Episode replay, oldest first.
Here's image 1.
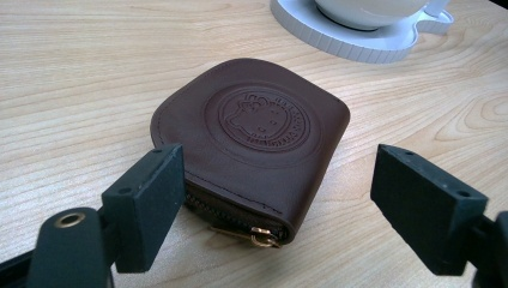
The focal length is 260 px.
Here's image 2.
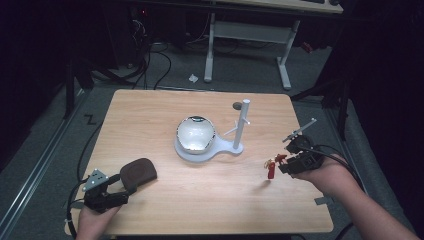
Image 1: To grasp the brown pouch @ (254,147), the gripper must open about 8.6 cm.
